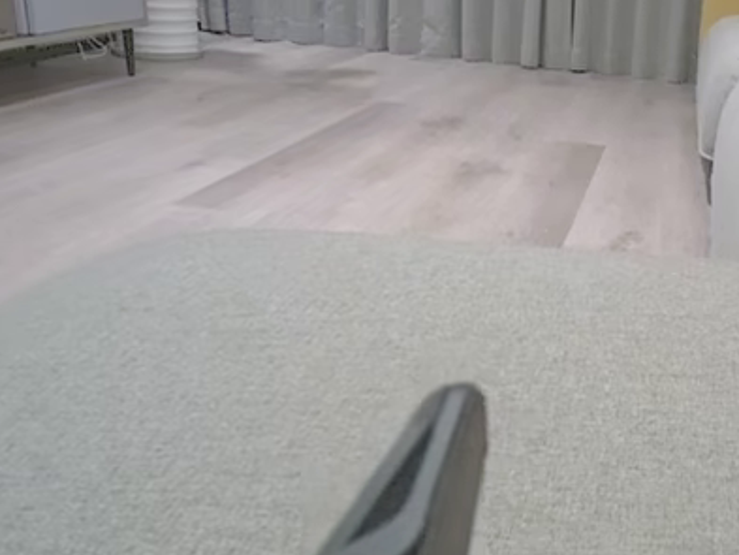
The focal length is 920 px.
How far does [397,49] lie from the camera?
4.04 m

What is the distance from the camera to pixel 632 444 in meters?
0.29

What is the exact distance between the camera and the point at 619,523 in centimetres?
25.8

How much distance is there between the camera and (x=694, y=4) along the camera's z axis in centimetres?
359.0

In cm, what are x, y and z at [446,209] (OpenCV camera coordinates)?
(15.4, -13.6, 188.7)

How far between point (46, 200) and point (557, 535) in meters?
1.79

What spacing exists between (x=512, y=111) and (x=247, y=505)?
105.81 inches

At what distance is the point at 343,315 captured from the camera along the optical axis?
0.42 metres

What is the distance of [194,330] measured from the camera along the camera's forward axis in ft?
1.37

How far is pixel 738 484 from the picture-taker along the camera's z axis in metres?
0.27

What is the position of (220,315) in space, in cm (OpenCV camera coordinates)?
(-6.0, 1.7, 42.9)

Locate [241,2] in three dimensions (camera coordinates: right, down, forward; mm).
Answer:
(-490, -1129, 4188)

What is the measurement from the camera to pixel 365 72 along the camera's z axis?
3.49 m

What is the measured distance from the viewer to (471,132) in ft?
8.50

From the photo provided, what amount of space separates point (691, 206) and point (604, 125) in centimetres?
87.5
